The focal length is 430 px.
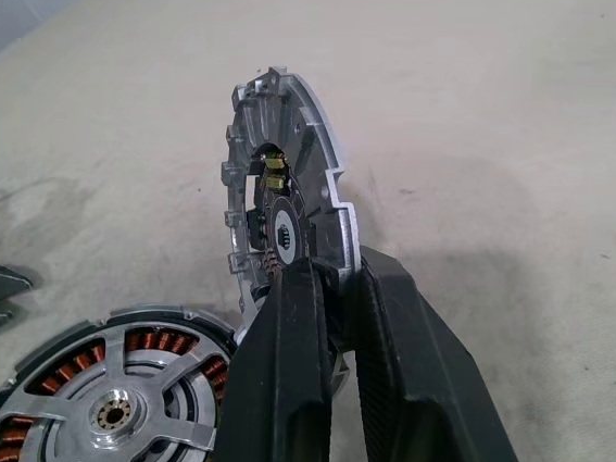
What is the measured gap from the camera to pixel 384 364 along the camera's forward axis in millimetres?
65

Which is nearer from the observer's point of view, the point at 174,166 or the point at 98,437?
the point at 98,437

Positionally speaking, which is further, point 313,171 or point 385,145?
point 385,145

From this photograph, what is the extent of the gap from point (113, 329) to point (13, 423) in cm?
4.3

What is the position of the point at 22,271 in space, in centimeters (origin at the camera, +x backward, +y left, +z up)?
(-25.1, 17.3, -2.4)

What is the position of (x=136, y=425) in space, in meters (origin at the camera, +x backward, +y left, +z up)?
(-0.135, 0.055, -0.062)

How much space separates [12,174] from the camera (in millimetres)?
337

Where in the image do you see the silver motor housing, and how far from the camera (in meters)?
(103, 404), 0.138 meters

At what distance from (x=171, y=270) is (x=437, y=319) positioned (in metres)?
0.17

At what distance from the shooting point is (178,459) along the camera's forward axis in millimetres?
132

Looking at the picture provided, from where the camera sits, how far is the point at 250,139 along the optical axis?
14.1 cm

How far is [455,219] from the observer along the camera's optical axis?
178 millimetres

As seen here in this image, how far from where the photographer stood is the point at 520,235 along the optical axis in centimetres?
16.5

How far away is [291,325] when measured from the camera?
69mm

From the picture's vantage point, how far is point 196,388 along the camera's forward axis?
14.7 centimetres

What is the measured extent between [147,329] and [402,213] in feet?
0.38

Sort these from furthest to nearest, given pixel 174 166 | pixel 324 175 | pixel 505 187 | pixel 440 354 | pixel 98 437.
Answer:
1. pixel 174 166
2. pixel 505 187
3. pixel 98 437
4. pixel 324 175
5. pixel 440 354

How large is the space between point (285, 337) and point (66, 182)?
0.29 meters
